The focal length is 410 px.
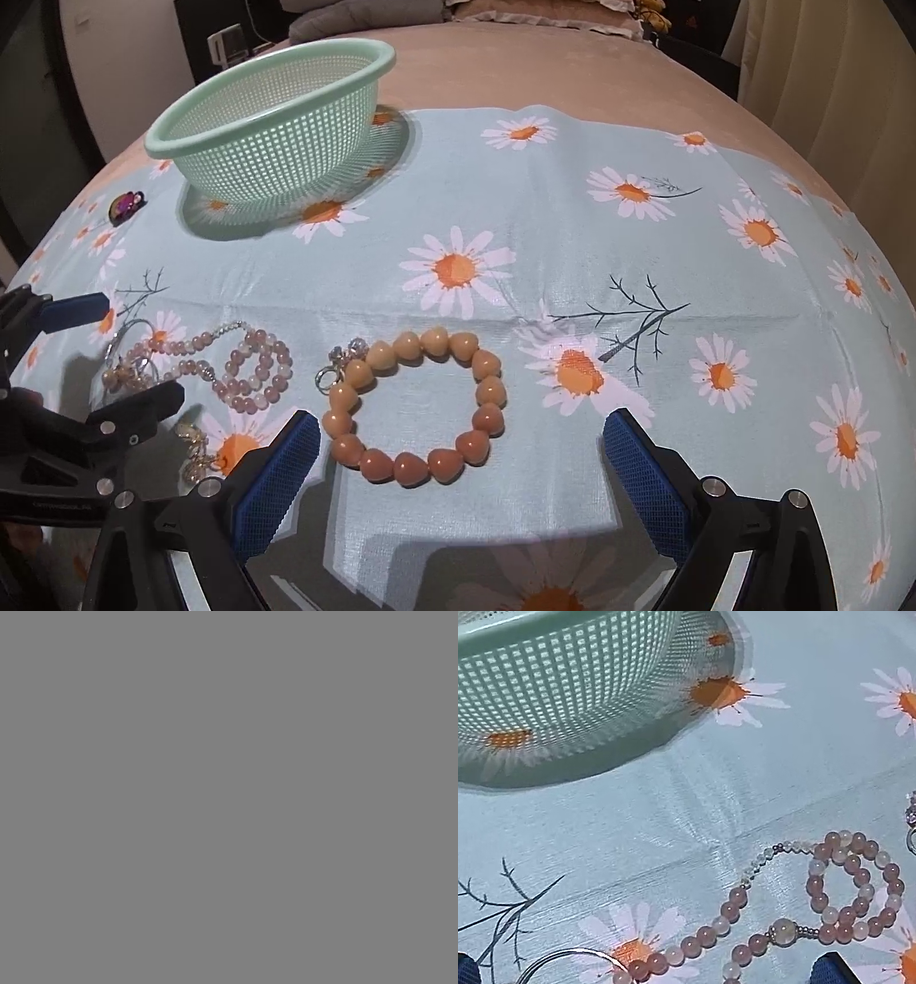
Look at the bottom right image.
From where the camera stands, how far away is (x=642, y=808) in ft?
0.516

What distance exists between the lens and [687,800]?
15.9 centimetres

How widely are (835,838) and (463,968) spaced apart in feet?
0.429

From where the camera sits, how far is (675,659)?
0.219 metres

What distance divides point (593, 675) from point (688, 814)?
0.221 ft

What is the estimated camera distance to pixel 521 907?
0.134m

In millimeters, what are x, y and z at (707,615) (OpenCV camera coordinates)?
(15, -116, 246)

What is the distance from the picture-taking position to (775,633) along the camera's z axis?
0.748 ft

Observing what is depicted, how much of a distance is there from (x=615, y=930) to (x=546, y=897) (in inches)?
1.12

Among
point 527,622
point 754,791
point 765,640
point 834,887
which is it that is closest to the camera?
point 527,622

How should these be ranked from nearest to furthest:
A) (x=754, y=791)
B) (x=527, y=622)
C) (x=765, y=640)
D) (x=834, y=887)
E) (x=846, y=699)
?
(x=527, y=622) → (x=834, y=887) → (x=754, y=791) → (x=846, y=699) → (x=765, y=640)

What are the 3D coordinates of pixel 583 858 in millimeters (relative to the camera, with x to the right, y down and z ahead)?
(-38, 22, 145)

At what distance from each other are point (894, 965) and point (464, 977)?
13.2 centimetres

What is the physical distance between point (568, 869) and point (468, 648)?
85 millimetres

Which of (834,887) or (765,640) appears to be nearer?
(834,887)

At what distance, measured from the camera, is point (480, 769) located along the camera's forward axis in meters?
0.173

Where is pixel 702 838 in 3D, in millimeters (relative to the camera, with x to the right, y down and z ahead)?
(6, 15, 149)

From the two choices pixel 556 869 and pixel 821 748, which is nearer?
pixel 556 869

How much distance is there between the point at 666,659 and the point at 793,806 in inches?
4.47

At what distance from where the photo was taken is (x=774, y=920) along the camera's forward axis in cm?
13.0

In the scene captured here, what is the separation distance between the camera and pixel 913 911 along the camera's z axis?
0.127 meters

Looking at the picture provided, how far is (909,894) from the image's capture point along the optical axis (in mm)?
132
